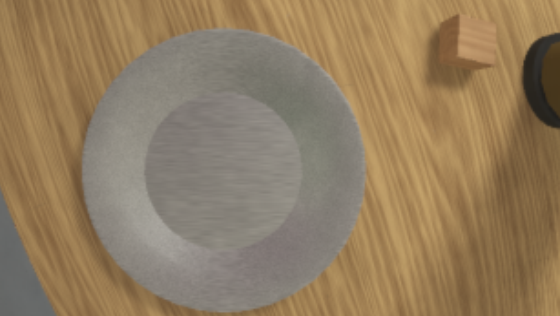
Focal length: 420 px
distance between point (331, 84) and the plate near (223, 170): 4.0 inches
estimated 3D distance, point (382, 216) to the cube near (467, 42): 6.1 inches
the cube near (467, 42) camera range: 11.5 inches
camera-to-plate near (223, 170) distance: 12.4 inches
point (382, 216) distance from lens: 13.0 inches
